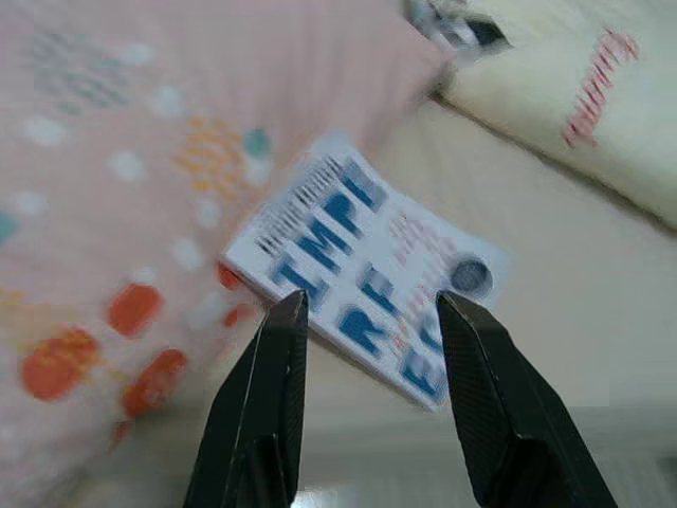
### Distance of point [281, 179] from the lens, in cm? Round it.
It's 35 centimeters away.

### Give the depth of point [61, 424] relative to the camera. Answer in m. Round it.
0.23 meters from the camera.

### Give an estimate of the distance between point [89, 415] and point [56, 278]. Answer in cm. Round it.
Approximately 8 centimeters.

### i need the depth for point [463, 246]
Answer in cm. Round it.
38 centimeters from the camera.

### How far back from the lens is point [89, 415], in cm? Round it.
The camera is 24 centimeters from point [89, 415].

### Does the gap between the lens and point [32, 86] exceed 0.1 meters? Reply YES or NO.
YES

